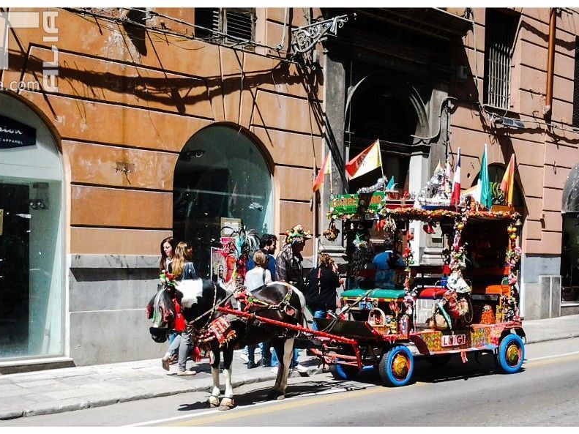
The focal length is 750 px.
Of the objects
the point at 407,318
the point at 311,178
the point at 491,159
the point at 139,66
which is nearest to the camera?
the point at 407,318

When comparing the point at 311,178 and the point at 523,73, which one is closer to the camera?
the point at 311,178

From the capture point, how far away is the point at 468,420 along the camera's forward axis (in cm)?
829

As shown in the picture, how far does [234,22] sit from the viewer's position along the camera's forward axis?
570 inches

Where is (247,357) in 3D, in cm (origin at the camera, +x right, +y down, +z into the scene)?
(-68, 227, 1215)

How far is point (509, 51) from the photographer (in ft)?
64.9

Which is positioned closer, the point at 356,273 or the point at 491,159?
the point at 356,273

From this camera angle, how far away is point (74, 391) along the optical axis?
9.97 meters

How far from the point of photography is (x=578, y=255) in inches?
863

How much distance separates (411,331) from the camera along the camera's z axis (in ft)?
34.4

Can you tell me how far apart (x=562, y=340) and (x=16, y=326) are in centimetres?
1135

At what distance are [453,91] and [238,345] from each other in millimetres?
11143

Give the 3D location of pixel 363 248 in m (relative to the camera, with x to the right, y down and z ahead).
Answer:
(1.12, 0.48, 11.36)

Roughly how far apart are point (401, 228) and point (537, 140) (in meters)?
10.7

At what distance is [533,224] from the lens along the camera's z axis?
20192 mm

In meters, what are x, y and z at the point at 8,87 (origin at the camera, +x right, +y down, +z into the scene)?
(-4.18, -1.93, 11.14)

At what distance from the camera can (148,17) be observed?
42.0 feet

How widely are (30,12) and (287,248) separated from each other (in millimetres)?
5307

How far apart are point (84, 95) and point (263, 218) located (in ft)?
14.6

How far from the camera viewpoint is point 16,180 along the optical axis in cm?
1158

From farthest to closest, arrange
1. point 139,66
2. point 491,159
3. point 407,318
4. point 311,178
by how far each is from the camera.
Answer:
point 491,159 > point 311,178 > point 139,66 > point 407,318

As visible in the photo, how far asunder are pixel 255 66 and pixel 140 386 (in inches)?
261
